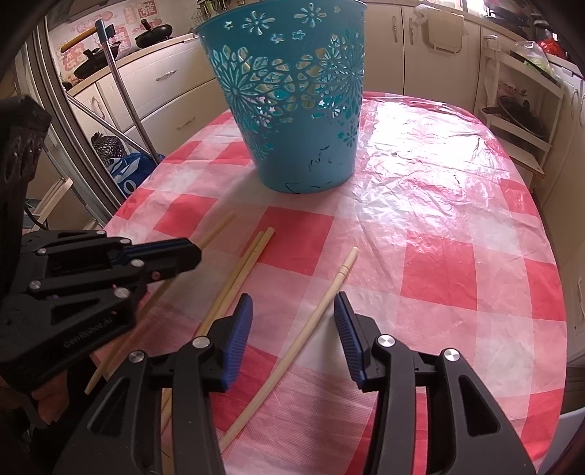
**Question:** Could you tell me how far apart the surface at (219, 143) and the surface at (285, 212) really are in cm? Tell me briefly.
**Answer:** It comes to 19 centimeters.

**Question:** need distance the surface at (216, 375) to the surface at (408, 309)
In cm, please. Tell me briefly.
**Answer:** Approximately 11 centimeters.

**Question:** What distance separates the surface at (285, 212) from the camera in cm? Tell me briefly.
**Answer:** It's roughly 18 centimeters from the lens.

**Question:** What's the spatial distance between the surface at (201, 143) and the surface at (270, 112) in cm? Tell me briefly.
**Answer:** The distance is about 22 centimeters.

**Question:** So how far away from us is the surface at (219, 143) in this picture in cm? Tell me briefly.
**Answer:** 29 centimeters, roughly.

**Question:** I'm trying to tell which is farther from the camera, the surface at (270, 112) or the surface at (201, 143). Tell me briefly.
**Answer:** The farther one is the surface at (201, 143).

